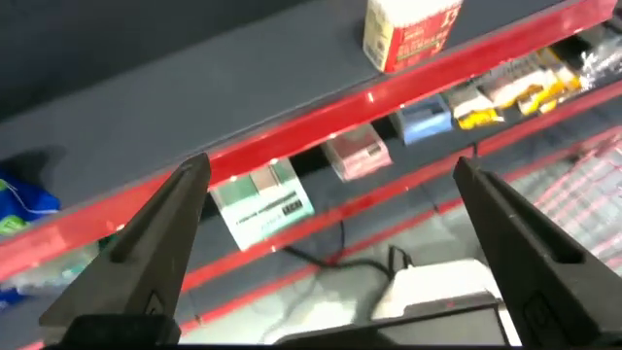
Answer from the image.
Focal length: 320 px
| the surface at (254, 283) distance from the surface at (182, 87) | 75.8 centimeters |
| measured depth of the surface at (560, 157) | 112.0 centimeters |
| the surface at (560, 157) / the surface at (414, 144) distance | 73.7 centimeters |
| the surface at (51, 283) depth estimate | 51.9 centimeters |
